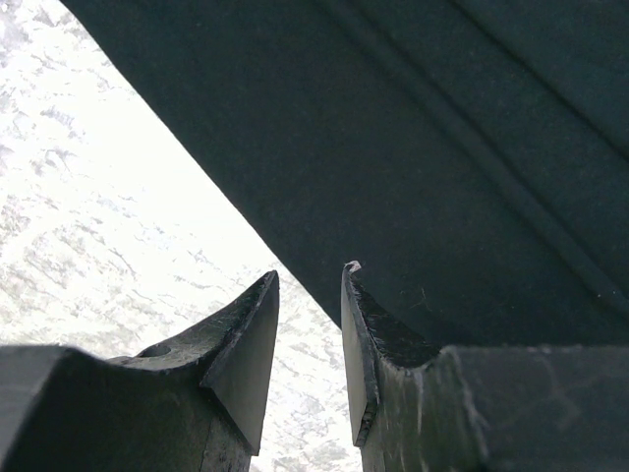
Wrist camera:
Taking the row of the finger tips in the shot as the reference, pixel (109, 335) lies below it.
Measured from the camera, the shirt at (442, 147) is 22 cm away.
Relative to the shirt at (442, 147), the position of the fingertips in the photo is lower.
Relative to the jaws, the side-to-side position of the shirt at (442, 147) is 7 cm to the right.
